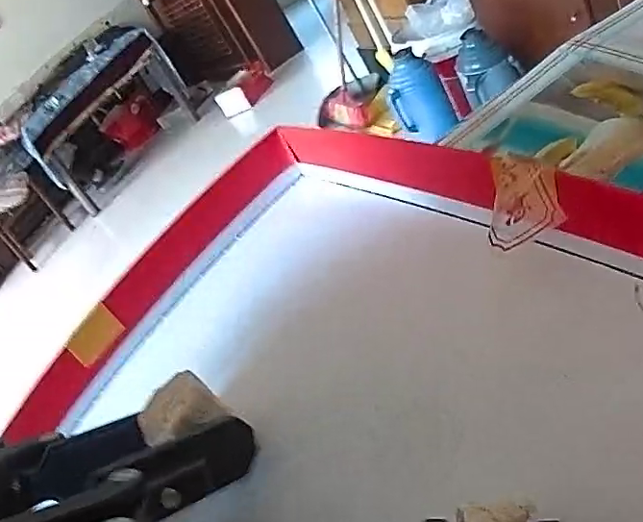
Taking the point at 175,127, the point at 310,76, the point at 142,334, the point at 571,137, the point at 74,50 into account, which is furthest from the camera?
the point at 74,50

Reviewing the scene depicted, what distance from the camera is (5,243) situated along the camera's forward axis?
3.638 metres

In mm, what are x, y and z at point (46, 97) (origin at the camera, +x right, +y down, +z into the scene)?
(-1714, -1040, 3259)

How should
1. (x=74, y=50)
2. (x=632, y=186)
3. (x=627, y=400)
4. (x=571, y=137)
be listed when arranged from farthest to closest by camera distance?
(x=74, y=50) → (x=571, y=137) → (x=632, y=186) → (x=627, y=400)

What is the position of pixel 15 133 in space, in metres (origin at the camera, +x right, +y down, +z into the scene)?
(-1.818, -0.808, 3.095)

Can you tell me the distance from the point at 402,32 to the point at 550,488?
6.147ft

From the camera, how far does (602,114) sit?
0.222 m

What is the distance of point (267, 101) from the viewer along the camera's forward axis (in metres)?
3.067

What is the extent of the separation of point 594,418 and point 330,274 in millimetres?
114

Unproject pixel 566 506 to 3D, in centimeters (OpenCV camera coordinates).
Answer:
(5.4, 5.5, 11.8)

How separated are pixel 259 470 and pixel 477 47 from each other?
4.844ft

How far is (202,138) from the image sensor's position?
3161 millimetres

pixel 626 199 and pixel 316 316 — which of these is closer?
pixel 626 199

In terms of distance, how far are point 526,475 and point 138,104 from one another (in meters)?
4.046

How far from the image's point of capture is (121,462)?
0.138 metres

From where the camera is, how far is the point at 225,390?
0.204 meters

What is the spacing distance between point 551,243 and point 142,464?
0.445ft

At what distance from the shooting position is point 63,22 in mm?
4150

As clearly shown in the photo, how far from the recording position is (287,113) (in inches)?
108.54

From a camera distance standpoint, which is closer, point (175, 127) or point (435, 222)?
point (435, 222)

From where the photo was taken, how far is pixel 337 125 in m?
2.254

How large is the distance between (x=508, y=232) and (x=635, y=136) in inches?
3.00

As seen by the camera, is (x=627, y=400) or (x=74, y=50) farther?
(x=74, y=50)
